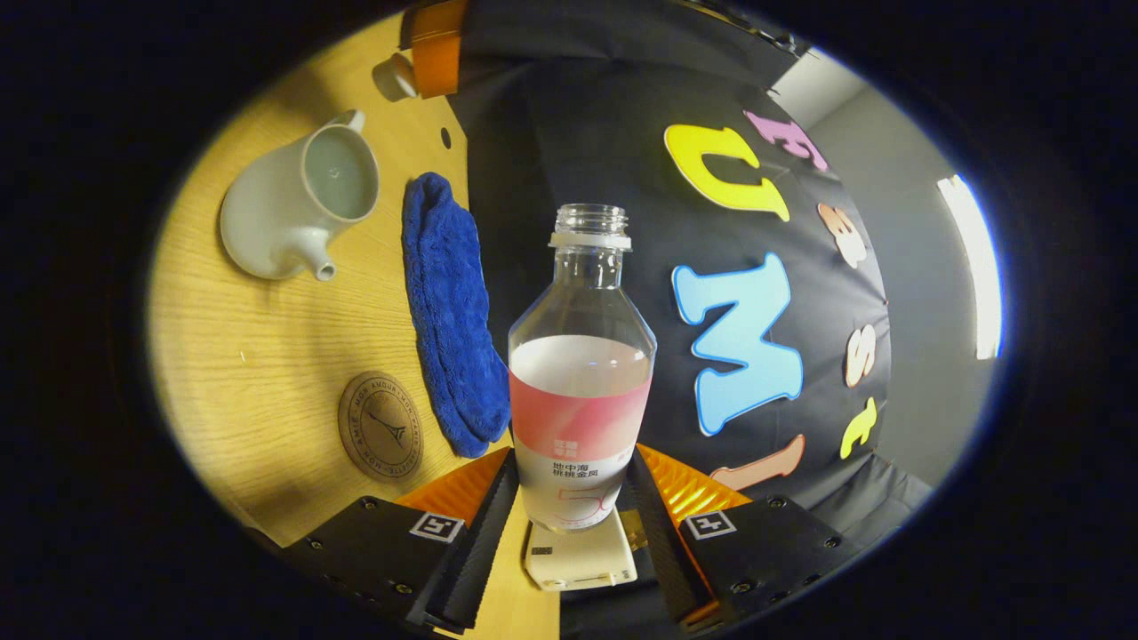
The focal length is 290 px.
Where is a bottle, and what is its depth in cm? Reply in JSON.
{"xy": [582, 340], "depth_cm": 8.9}
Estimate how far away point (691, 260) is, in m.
0.468
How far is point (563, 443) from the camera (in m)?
0.093
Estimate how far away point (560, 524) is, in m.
0.116
